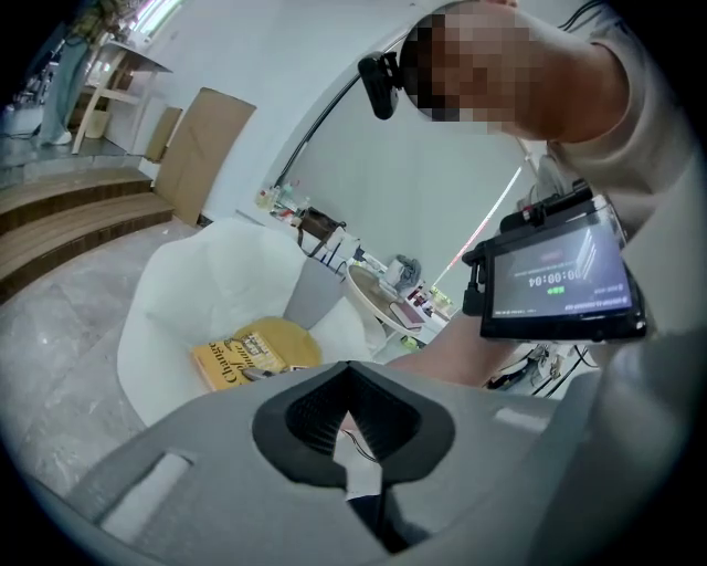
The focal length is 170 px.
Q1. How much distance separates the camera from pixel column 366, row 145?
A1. It's roughly 1.126 meters from the lens.

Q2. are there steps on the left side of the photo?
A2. yes, wooden-looking ones

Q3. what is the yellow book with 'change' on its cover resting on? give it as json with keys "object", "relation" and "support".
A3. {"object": "yellow book", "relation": "on", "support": "white chair"}

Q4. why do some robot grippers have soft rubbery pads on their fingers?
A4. soft pads add grip and help hold things without slipping or damaging them.

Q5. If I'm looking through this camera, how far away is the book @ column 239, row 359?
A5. Approximately 0.373 meters.

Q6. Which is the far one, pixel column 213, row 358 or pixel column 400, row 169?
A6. I'd go with pixel column 400, row 169.

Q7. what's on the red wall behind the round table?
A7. the wall isn't red, it's whitish

